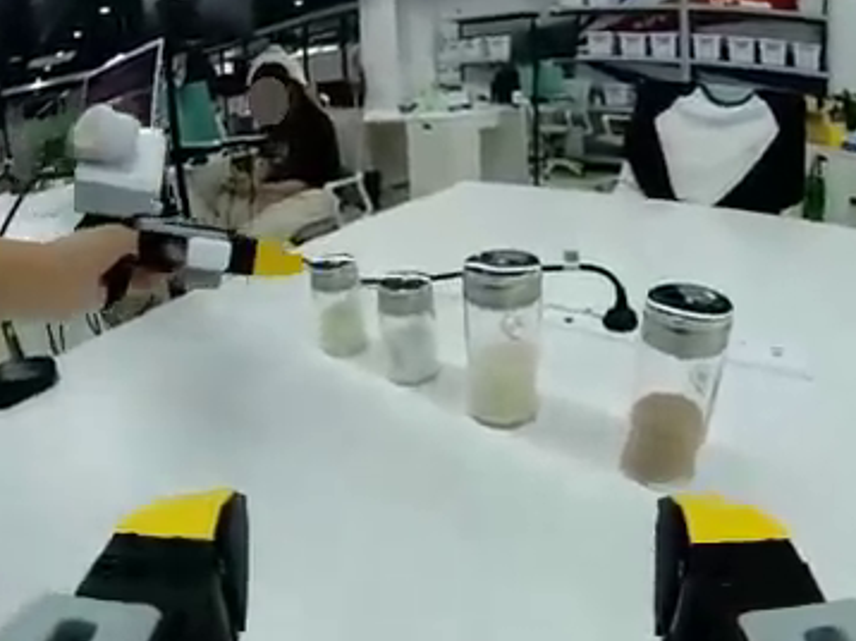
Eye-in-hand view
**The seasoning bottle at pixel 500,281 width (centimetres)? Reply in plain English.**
The width across the seasoning bottle at pixel 500,281 works out to 5.0 centimetres.

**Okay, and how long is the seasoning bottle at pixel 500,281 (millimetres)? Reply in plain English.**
The longest visible dimension of the seasoning bottle at pixel 500,281 is 131 millimetres.

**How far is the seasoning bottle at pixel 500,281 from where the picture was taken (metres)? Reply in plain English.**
The distance between the lens and the seasoning bottle at pixel 500,281 is 0.327 metres.

